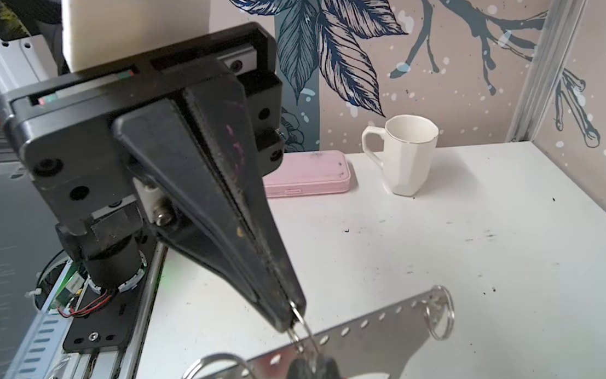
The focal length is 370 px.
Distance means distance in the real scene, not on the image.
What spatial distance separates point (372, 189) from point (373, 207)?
0.150ft

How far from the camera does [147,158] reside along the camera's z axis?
0.386ft

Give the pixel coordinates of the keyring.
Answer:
(441, 314)

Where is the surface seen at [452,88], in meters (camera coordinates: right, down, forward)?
(0.313, -0.197, 0.749)

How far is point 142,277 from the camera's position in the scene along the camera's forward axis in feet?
1.65

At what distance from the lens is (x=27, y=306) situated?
485 millimetres

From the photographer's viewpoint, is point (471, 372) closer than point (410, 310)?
No

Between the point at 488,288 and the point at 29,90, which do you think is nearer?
the point at 29,90

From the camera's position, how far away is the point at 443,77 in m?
0.73

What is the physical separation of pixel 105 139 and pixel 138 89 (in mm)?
19

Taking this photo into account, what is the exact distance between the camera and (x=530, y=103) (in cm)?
76.6

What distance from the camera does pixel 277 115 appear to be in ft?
0.59

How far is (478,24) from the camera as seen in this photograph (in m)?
0.68

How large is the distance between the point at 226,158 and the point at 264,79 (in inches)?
2.27

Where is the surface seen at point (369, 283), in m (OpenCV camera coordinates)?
(0.091, 0.118, 0.504)

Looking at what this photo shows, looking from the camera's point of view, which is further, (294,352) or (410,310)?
(410,310)

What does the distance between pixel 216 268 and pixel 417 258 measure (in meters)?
0.45

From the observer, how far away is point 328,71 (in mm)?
706
